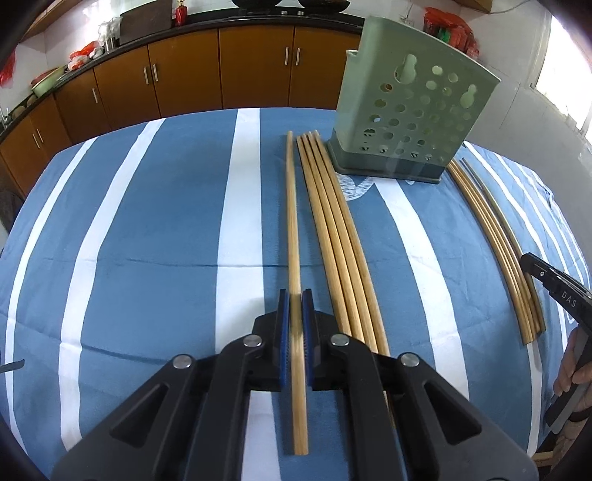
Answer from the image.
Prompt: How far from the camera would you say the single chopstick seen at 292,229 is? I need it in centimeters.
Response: 14.9cm

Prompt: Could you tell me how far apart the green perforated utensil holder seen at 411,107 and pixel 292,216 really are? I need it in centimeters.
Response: 12.8cm

